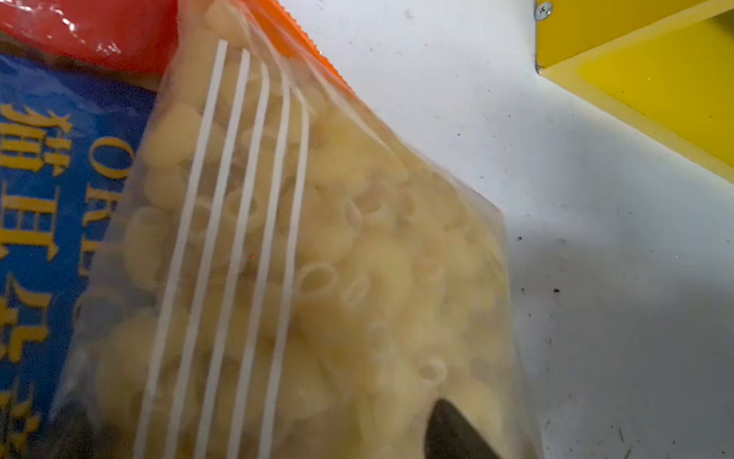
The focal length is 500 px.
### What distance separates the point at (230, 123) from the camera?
approximately 0.099 metres

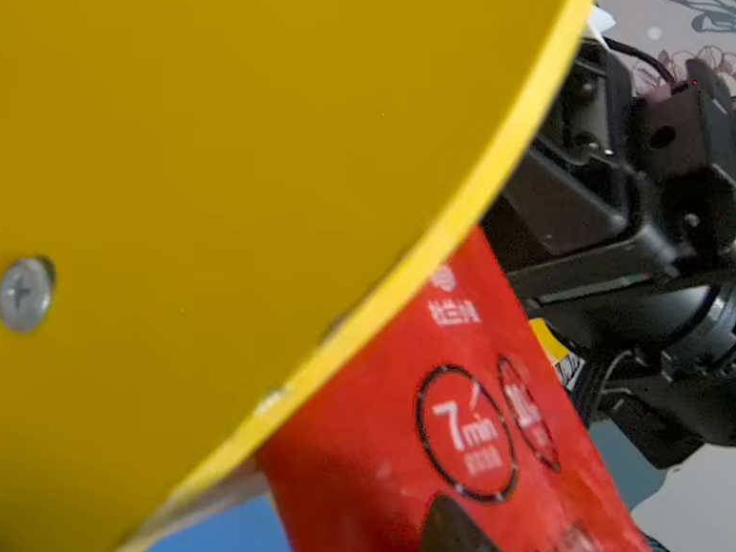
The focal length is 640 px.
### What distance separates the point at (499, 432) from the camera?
approximately 0.111 metres

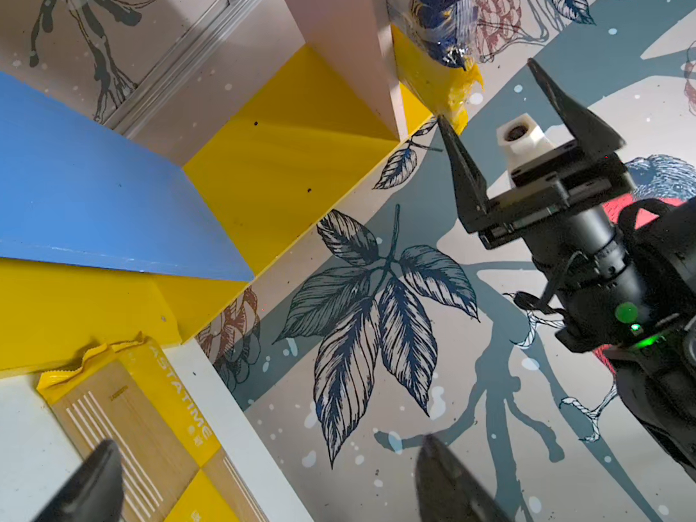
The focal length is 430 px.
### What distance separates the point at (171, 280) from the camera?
approximately 0.602 metres

